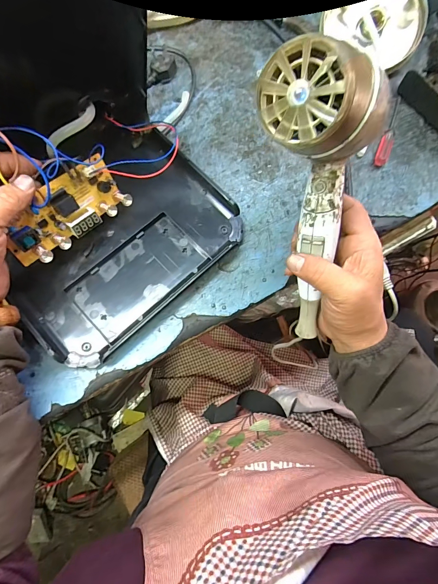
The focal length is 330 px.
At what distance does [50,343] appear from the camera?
33.3 centimetres

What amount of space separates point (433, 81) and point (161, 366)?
62.6 cm

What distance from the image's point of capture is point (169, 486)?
361 mm

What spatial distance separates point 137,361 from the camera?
345 mm

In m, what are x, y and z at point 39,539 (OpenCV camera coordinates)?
(-0.520, 0.717, 0.943)

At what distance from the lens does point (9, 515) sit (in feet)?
0.913

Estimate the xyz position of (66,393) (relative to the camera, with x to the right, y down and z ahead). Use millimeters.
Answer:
(-157, 105, 337)

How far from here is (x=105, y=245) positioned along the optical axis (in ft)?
1.242

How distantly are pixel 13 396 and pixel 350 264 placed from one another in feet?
1.082

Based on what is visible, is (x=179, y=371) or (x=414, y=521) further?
(x=179, y=371)

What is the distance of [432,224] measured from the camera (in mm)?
430

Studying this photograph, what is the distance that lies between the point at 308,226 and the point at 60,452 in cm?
109.4

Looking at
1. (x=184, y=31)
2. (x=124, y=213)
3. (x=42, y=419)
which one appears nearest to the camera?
(x=42, y=419)

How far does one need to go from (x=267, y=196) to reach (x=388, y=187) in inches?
6.14

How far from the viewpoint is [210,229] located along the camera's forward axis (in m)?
0.387

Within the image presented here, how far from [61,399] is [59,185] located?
0.712 ft

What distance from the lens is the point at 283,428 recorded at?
0.406 meters

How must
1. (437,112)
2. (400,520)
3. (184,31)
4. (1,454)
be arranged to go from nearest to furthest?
1. (400,520)
2. (1,454)
3. (437,112)
4. (184,31)

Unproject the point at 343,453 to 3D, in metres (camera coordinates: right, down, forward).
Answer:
(0.145, 0.189, 0.380)

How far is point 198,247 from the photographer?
0.378 metres

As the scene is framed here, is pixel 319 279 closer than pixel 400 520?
No

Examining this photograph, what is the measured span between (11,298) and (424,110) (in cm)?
56.7

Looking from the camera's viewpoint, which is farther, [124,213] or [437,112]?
[437,112]
